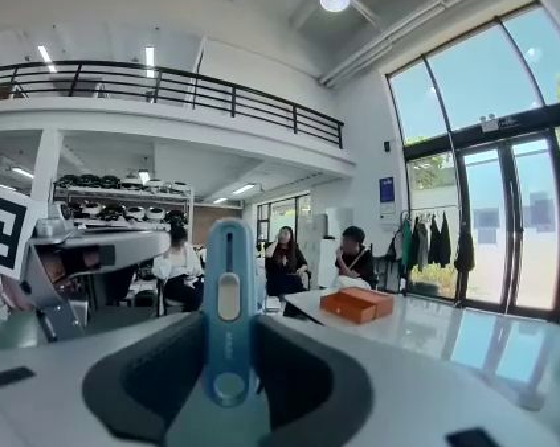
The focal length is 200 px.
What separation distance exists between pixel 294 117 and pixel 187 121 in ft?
5.712

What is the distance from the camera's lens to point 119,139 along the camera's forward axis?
1706mm

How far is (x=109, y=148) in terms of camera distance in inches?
88.82

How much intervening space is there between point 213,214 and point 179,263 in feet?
12.609

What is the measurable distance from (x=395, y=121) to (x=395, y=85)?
732 millimetres

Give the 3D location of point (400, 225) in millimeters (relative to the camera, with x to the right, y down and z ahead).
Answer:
(1732, 33, 2764)

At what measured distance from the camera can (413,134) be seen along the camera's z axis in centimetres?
273.2

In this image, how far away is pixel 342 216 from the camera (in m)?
3.400

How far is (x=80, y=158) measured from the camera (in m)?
2.309

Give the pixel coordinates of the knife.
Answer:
(228, 265)

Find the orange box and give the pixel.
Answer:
(356,304)

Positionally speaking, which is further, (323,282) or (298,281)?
(323,282)

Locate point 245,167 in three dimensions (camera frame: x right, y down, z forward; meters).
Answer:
(-0.587, -0.996, 3.398)

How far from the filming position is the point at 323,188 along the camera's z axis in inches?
158.79

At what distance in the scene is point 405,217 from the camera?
2.689 m

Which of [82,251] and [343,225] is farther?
[343,225]

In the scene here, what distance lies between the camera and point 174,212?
81.55 inches

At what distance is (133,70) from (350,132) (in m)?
3.618

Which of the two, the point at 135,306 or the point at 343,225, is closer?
the point at 135,306
